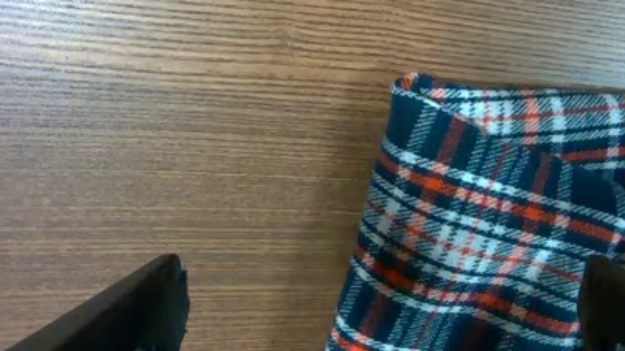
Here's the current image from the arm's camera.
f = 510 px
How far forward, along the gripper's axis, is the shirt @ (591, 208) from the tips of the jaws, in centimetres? About 8.3 centimetres.
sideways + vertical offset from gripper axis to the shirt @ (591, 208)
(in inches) 3.1 inches to the right, 1.9 inches down.
